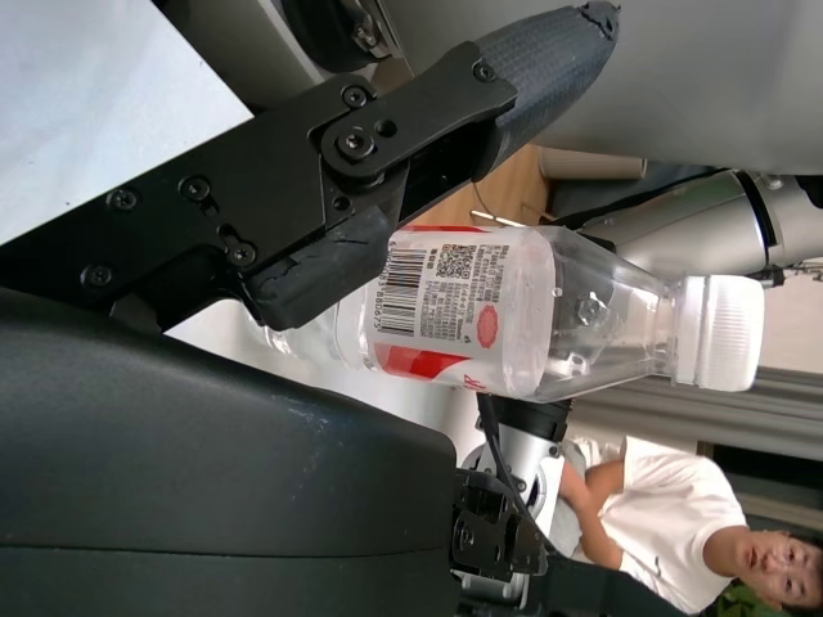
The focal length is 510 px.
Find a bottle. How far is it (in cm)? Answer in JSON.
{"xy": [530, 314], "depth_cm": 14.2}
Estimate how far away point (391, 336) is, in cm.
16.5
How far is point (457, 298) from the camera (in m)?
0.15
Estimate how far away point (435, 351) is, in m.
0.16
